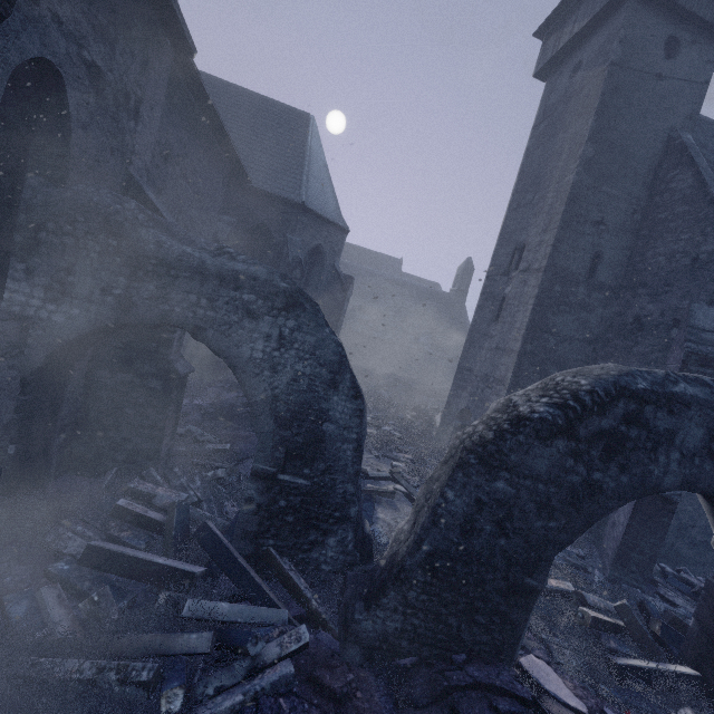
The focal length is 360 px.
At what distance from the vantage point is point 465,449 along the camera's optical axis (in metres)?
3.94

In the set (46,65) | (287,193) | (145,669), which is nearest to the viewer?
(145,669)

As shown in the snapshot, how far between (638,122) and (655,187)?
1.81 metres

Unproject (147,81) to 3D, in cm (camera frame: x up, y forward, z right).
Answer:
(412, 534, -313)

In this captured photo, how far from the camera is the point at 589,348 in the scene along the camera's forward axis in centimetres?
1023

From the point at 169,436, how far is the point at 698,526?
39.6 ft

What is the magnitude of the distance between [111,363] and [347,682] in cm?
544

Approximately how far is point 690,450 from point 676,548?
7402mm

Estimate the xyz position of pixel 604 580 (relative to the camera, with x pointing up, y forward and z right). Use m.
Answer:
(-4.20, 6.70, 4.64)

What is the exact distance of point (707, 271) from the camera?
800cm

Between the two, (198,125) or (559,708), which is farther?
(198,125)

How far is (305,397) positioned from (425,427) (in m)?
11.0

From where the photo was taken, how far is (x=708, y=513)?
4730 millimetres

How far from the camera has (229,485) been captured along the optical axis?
6719 mm

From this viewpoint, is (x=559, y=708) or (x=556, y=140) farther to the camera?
(x=556, y=140)

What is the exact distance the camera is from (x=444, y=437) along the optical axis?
12.8 metres

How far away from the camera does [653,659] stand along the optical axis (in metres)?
4.64

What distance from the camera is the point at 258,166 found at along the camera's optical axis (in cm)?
1423

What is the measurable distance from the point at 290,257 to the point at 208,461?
29.1ft

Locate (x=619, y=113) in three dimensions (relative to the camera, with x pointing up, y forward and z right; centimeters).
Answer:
(652, 955, 703)

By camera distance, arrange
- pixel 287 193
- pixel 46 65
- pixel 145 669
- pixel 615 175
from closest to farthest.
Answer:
pixel 145 669
pixel 46 65
pixel 615 175
pixel 287 193

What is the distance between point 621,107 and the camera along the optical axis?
9.54 metres

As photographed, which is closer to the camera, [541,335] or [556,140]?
[541,335]
